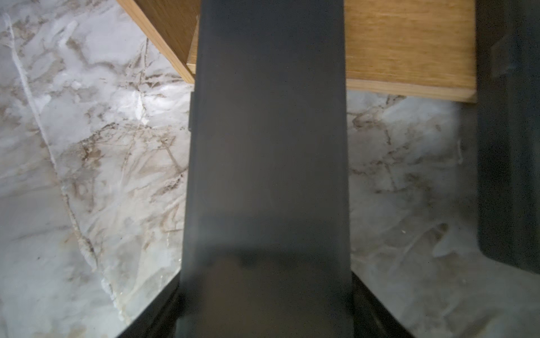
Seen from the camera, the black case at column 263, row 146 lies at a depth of 8 cm.
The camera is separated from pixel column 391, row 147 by 14 cm.
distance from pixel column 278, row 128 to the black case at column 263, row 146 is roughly 1 cm
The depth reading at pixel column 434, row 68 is 12 cm.
